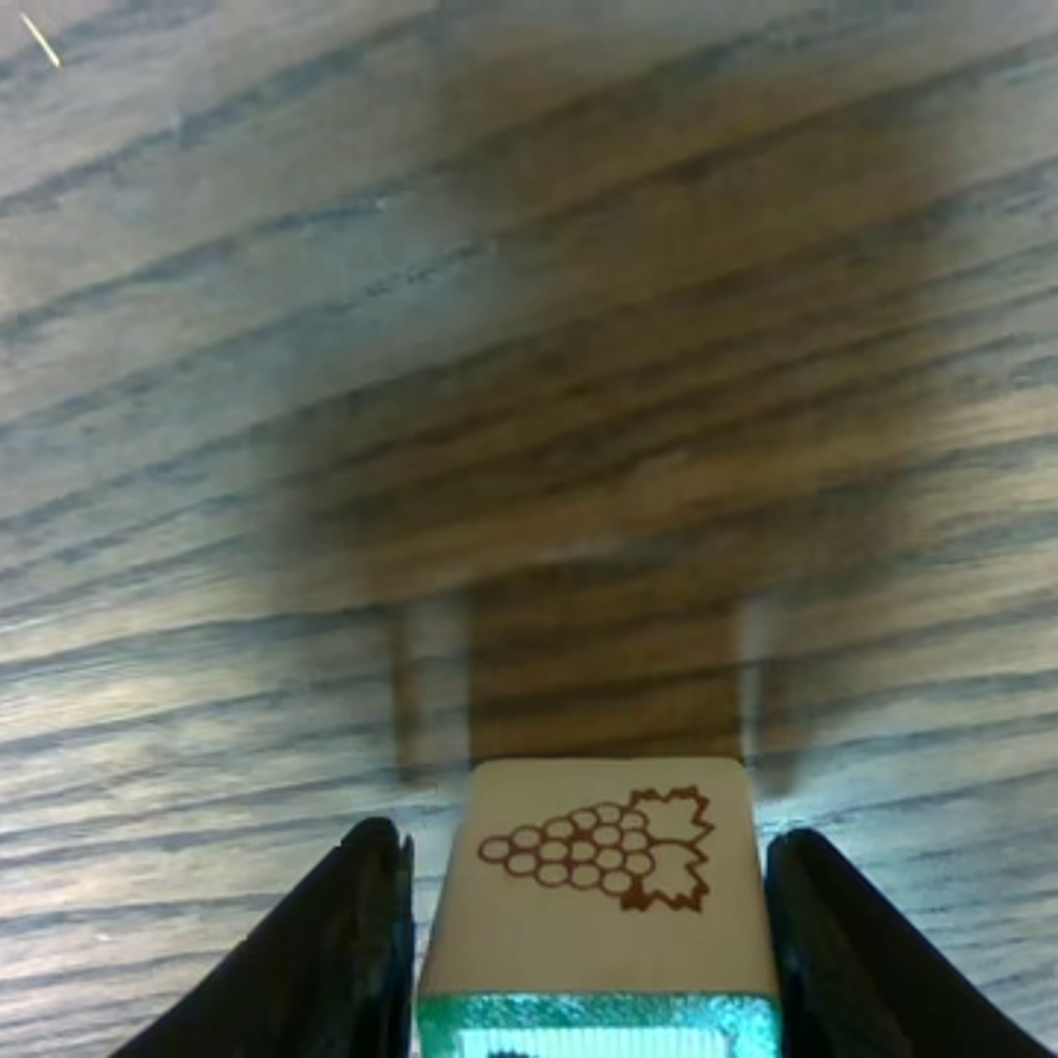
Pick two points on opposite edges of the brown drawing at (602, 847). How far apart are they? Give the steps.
Real size ≈ 2.1 cm
Edge pixels: (480, 847), (700, 847)
Size in pixels = 700 - 480 = 220 px
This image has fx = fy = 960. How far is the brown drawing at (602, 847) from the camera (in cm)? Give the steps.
Distance = focal length · real size / size in pixels = 960 · 2.1 / 220 = 9.2 cm
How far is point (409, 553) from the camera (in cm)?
9.4
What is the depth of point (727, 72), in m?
0.08
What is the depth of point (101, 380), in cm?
8.8
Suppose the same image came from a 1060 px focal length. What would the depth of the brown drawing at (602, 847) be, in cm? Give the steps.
Distance = focal length · real size / size in pixels = 1060 · 2.1 / 220 = 10.1 cm
